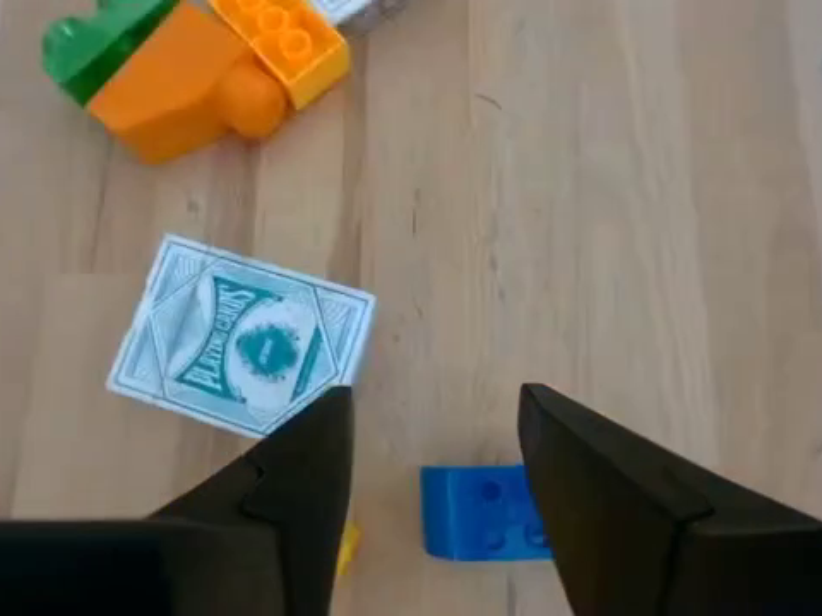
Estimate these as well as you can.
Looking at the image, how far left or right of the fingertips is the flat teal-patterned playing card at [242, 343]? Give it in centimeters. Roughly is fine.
left by 6
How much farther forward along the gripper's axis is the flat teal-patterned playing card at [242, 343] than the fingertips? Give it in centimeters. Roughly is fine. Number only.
10
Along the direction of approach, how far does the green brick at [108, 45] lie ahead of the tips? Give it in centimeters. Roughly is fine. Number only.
15
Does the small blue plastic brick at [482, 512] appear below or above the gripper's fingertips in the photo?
below
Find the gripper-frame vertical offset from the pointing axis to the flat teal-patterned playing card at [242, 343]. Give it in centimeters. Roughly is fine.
down by 3
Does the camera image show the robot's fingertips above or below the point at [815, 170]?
below
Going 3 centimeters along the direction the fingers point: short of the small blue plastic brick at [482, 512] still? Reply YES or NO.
YES
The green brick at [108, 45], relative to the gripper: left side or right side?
left
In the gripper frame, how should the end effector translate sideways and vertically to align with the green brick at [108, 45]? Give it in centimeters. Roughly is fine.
left by 12, up by 8
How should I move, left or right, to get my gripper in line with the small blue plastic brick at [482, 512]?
right
